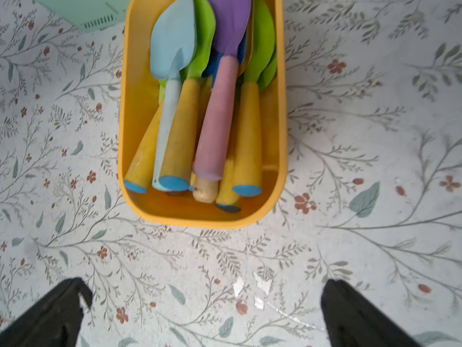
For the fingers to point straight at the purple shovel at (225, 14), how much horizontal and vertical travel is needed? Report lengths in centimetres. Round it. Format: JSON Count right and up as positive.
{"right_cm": 2, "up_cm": 8}
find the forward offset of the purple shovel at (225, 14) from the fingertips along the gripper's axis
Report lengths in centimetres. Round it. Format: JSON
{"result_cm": 22}
